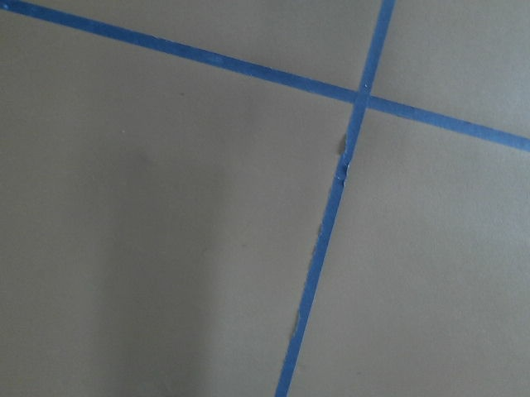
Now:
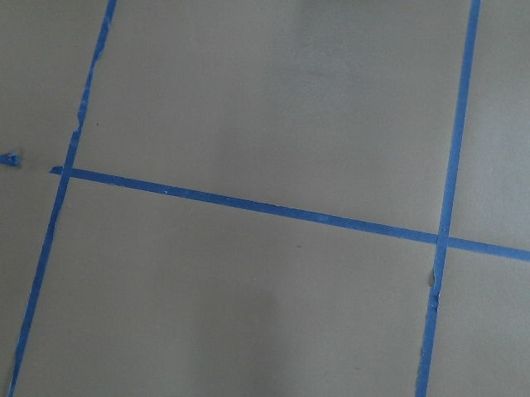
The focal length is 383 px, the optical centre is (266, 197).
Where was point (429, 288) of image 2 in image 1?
[338, 156]
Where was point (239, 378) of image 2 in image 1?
[99, 250]
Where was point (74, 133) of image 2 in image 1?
out of view
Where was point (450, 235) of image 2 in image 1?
[372, 93]
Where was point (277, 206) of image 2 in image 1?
[157, 38]
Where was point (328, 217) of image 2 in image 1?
[222, 59]
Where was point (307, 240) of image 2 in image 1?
[193, 86]
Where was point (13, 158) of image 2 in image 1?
out of view
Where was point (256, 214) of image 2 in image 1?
[127, 47]
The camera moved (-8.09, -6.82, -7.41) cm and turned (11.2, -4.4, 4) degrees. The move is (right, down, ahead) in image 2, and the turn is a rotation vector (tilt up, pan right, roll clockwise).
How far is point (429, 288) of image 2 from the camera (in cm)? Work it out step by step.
In image 1: (338, 156)
Lens distortion: small
Corrected for the turn = (338, 156) rotated by (-11.2, 4.4, -4) degrees = (368, 225)
Disparity in y = 225 − 288 = -63 px
Pixels from centre = 225 − 197 = 28 px
Depth = (focal length × move down − pixels from centre × move ahead) / disparity = (383 × (-6.82) − 28 × (-7.41)) / (-63) = (-2612.06 − (-207.48)) / (-63) = -2404.58 / (-63) = 38.2 cm
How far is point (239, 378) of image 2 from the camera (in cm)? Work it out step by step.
In image 1: (99, 250)
Lens distortion: small
Corrected for the turn = (99, 250) rotated by (-11.2, 4.4, -4) degrees = (132, 338)
Disparity in x = 132 − 239 = -107 px
Pixels from centre = 132 − 266 = -134 px
Depth = (focal length × move right − pixels from centre × move ahead) / disparity = (383 × (-8.09) − (-134) × (-7.41)) / (-107) = (-3098.47 − 992.94) / (-107) = -4091.41 / (-107) = 38.2 cm
